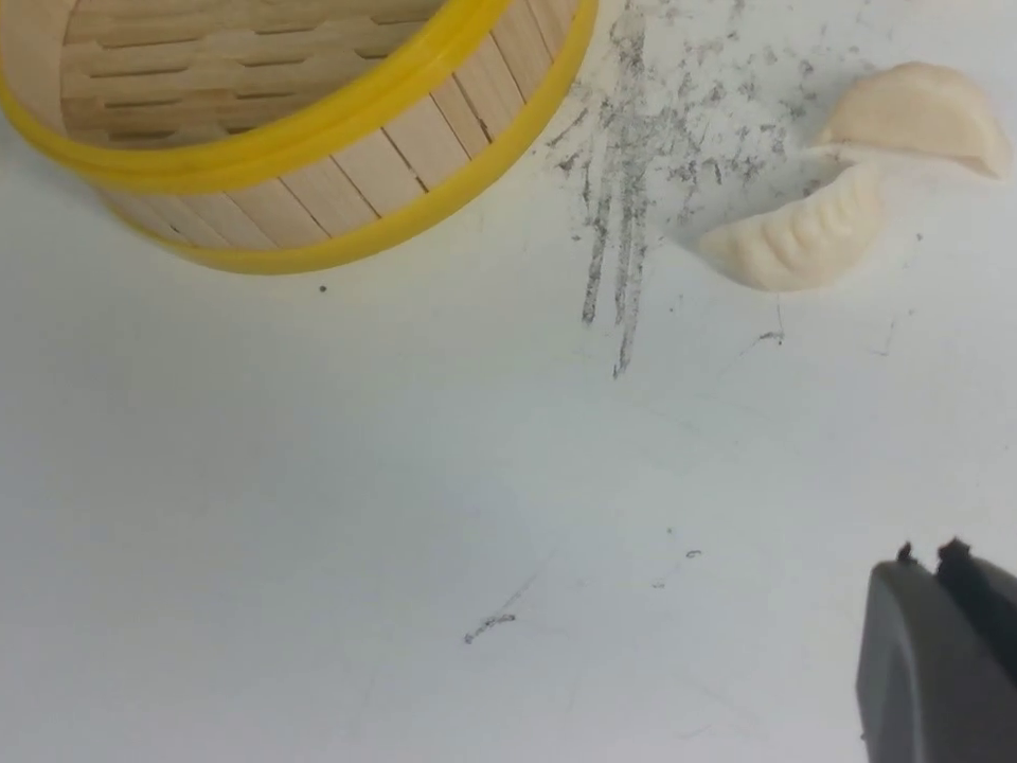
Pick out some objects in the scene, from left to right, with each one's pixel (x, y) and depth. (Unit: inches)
white dumpling: [809, 243], 11.0 in
white dumpling: [919, 107], 11.2 in

